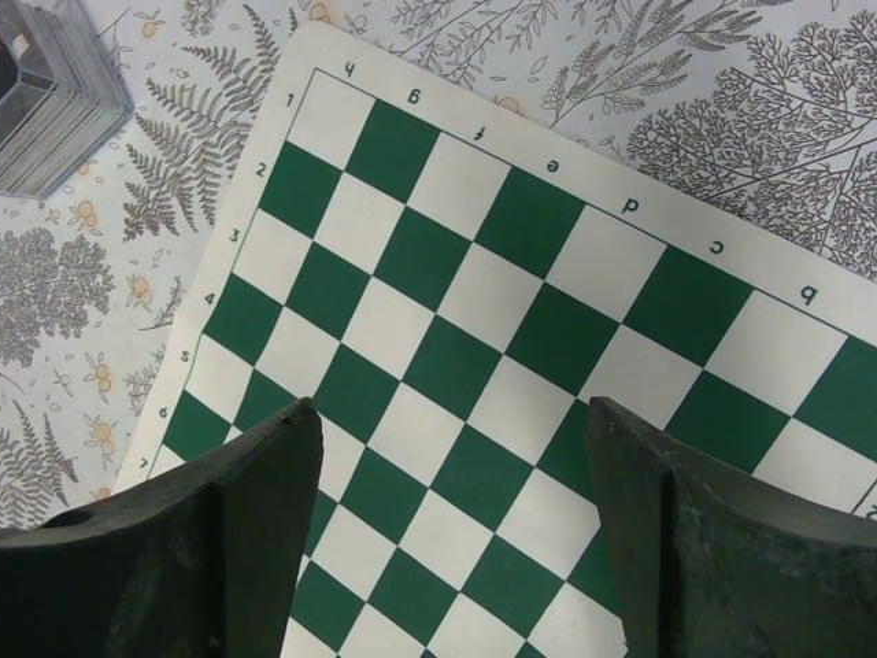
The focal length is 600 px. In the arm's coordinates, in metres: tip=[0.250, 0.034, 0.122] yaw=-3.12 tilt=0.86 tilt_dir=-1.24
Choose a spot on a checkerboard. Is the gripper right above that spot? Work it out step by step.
Checkerboard: pixel (461, 280)
Where the gripper would land: (548, 359)
Offset right in the image ≈ -0.040 m
Offset up in the image ≈ 0.036 m
Image right, in the arm's axes = (cos(yaw), sin(yaw)) = (cos(-3.12), sin(-3.12)) = (-1.000, -0.022)
Image up, in the arm's axes = (-sin(yaw), cos(yaw)) = (0.022, -1.000)
Move = offset right · image right + offset up · image up = -0.040 · (-1.000, -0.022) + 0.036 · (0.022, -1.000) = (0.041, -0.035) m
New position = tip + move = (0.250, 0.034) + (0.041, -0.035) = (0.291, -0.001) m
Length of the move = √(0.041² + (-0.035)²) = 0.054 m
Lined up (within 0.02 m)? 0.054 ≥ 0.02, so no
